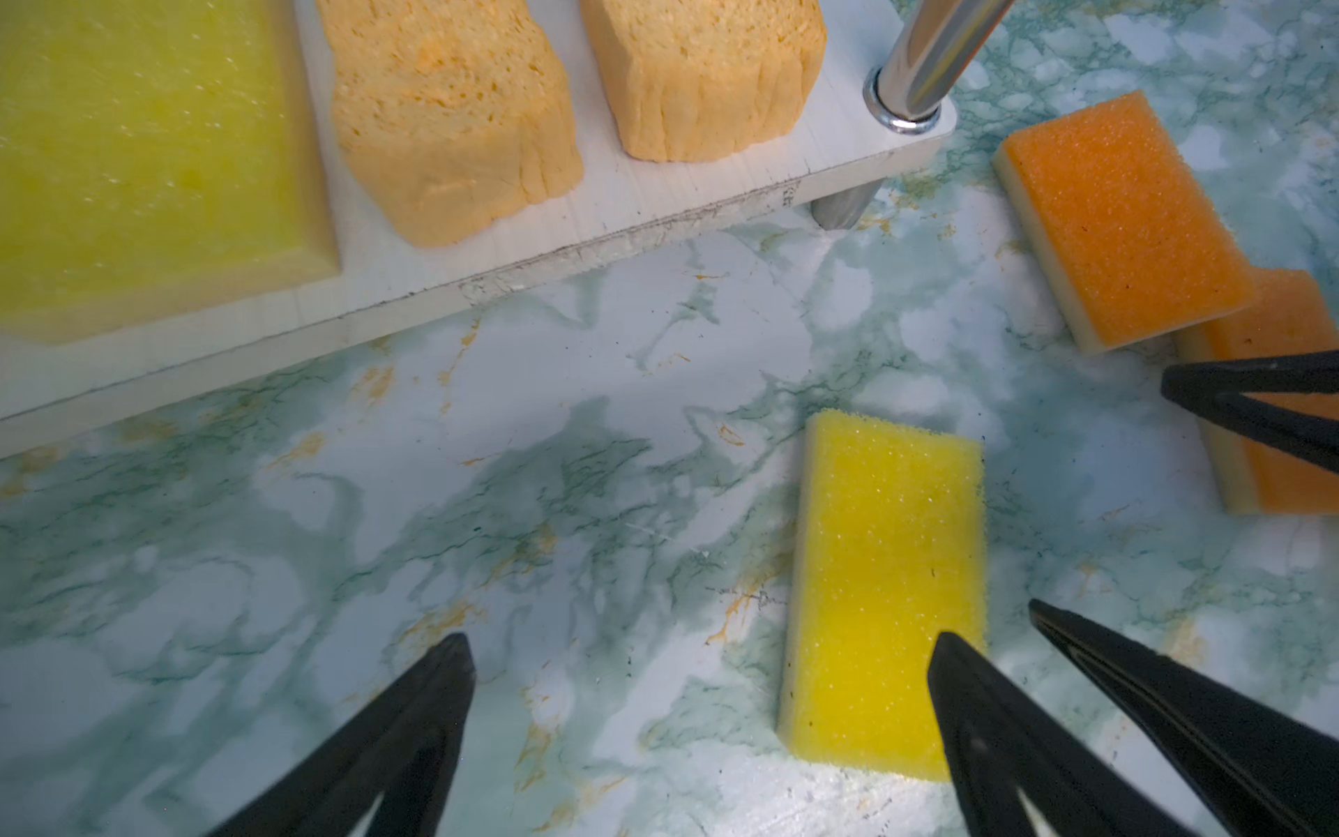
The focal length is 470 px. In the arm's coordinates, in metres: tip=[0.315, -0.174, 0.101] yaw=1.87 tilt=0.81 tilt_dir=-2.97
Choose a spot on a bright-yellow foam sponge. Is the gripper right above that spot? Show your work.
Bright-yellow foam sponge: at (890, 550)
Where the gripper would land: (663, 612)
Error right in the picture: about 0.085 m
Error up in the picture: about 0.020 m
Picture right, in the arm's axes = (cos(yaw), sin(yaw)) = (cos(1.87), sin(1.87)) = (-0.295, 0.956)
Picture up, in the arm's axes = (-sin(yaw), cos(yaw)) = (-0.956, -0.295)
Move = error right * picture right + error up * picture up = 0.085 * (-0.295, 0.956) + 0.020 * (-0.956, -0.295) = (-0.044, 0.075) m
New position = tip + move = (0.315, -0.174) + (-0.044, 0.075) = (0.271, -0.099) m
Length of the move = sqrt((-0.044)^2 + 0.075^2) = 0.087 m
Lined up (within 0.02 m)? 0.087 >= 0.02, so no
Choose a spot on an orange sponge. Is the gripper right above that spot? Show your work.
Orange sponge: at (1146, 266)
Where the gripper would land: (663, 612)
Error right in the picture: about 0.224 m
Error up in the picture: about 0.138 m
Picture right, in the arm's axes = (cos(yaw), sin(yaw)) = (cos(1.87), sin(1.87)) = (-0.295, 0.956)
Picture up, in the arm's axes = (-sin(yaw), cos(yaw)) = (-0.956, -0.295)
Move = error right * picture right + error up * picture up = 0.224 * (-0.295, 0.956) + 0.138 * (-0.956, -0.295) = (-0.198, 0.173) m
New position = tip + move = (0.315, -0.174) + (-0.198, 0.173) = (0.117, -0.001) m
Length of the move = sqrt((-0.198)^2 + 0.173^2) = 0.263 m
Lined up (within 0.02 m)? 0.263 >= 0.02, so no
